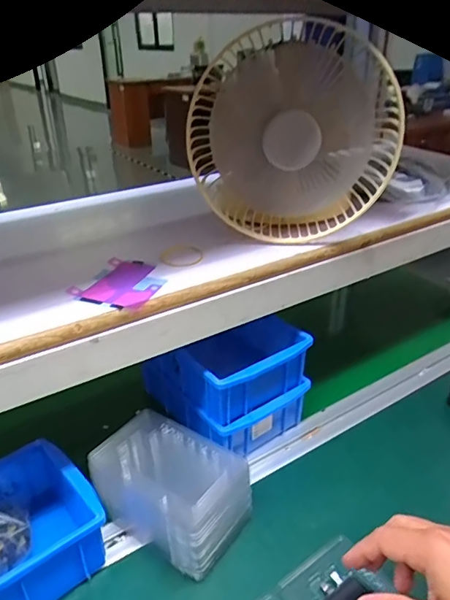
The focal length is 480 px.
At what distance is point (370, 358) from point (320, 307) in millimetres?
154

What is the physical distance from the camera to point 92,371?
0.392 metres

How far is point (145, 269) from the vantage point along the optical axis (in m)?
0.447

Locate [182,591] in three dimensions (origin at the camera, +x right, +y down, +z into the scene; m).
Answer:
(-0.036, 0.249, 0.410)

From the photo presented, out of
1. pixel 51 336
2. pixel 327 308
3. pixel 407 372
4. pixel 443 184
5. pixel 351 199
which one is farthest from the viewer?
pixel 327 308

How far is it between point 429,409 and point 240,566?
12.88 inches

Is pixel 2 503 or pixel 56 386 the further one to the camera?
pixel 2 503

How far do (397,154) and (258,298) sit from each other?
0.185m

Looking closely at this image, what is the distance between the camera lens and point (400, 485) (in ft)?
1.966

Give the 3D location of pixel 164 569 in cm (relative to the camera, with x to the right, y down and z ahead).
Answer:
(-5.3, 23.9, 42.7)

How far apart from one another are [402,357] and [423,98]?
65.94 inches

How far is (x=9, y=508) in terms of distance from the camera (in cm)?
46.2

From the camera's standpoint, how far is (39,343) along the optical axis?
1.155 feet

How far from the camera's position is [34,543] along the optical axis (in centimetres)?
44.1

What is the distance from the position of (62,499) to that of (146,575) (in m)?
0.122

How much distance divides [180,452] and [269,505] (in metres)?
0.118

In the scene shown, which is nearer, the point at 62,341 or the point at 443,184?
the point at 62,341

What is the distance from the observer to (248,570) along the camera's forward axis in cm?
42.3

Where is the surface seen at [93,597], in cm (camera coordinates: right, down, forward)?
(-11.1, 25.0, 40.5)

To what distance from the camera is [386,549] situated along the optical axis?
1.120ft

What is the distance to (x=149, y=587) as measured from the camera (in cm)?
41.4

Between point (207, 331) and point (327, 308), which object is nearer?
point (207, 331)

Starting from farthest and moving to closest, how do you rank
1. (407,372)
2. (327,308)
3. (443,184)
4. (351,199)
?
(327,308)
(407,372)
(443,184)
(351,199)
